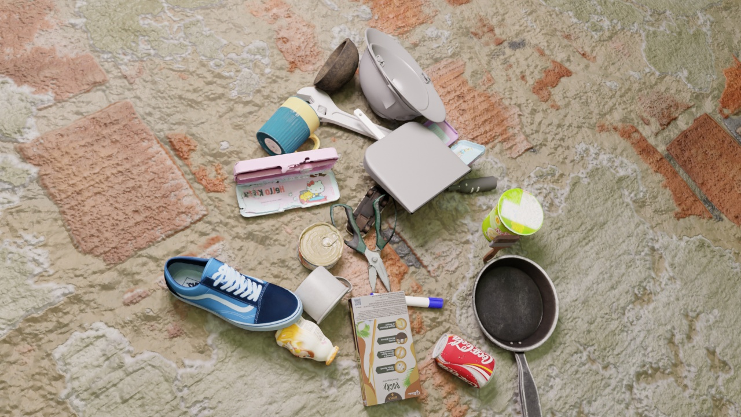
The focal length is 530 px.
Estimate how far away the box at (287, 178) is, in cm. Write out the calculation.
Endpoints: (235, 190), (334, 175)
Real size: about 19.2 cm
Apparent size = sqrt((334 - 235)^2 + (190 - 175)^2) = 100 px
Depth = focal length * real size / apparent size = 530 * 19.2 / 100 = 101.8 cm
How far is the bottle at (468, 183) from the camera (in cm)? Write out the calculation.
Endpoints: (445, 189), (496, 183)
Real size: about 11.0 cm
Apparent size = sqrt((496 - 445)^2 + (189 - 183)^2) = 51 px
Depth = focal length * real size / apparent size = 530 * 11.0 / 51 = 114.3 cm
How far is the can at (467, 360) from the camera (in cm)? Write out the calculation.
Endpoints: (436, 342), (491, 376)
Real size: about 11.9 cm
Apparent size = sqrt((491 - 436)^2 + (376 - 342)^2) = 65 px
Depth = focal length * real size / apparent size = 530 * 11.9 / 65 = 97.0 cm
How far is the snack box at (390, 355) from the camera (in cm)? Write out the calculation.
Endpoints: (374, 293), (393, 401)
Real size: about 19.7 cm
Apparent size = sqrt((393 - 374)^2 + (401 - 293)^2) = 110 px
Depth = focal length * real size / apparent size = 530 * 19.7 / 110 = 94.9 cm
